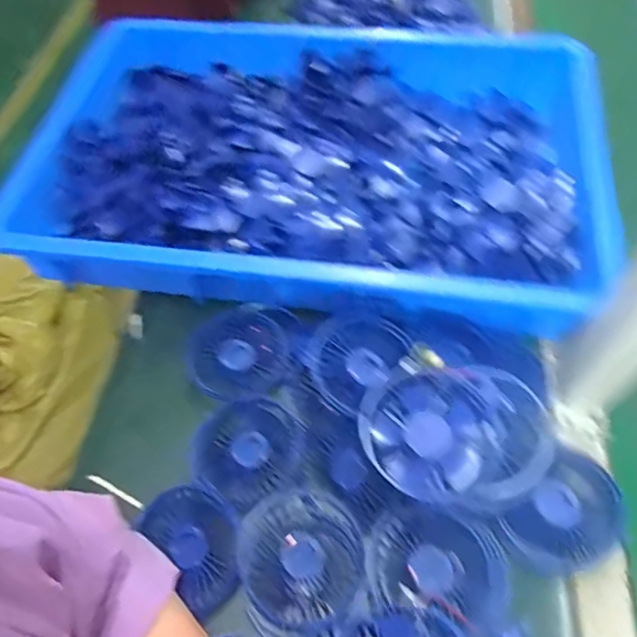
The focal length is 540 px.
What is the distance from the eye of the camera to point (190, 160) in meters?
0.539

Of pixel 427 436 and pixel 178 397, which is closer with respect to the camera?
pixel 427 436

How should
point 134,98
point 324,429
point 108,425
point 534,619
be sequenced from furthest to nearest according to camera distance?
point 134,98
point 108,425
point 324,429
point 534,619

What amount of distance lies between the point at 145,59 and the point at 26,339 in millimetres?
651

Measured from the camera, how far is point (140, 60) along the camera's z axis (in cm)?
61.1

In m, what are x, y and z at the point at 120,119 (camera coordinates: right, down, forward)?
(-0.226, -0.227, 0.614)

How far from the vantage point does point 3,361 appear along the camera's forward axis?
1011mm

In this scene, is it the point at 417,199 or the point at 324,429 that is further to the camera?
the point at 417,199

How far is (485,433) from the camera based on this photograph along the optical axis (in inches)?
14.97

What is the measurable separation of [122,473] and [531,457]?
0.367 meters

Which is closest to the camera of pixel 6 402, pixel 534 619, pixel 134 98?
pixel 534 619

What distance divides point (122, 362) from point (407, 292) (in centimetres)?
27.9

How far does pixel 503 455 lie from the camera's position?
38.2 cm

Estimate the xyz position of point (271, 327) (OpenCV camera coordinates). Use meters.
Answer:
(-0.043, 0.008, 0.488)

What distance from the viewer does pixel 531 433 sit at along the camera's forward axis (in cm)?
38.3

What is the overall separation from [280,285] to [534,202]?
259mm

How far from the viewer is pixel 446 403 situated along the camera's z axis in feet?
1.282

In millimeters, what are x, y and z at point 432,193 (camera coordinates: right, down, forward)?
(114, -126, 562)

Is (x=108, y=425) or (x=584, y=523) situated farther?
(x=108, y=425)

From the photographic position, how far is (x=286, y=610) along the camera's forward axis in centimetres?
35.5

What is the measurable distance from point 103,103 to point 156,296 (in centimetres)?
25.7

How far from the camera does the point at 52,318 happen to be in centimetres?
104.4

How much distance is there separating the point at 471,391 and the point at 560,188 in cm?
27.0
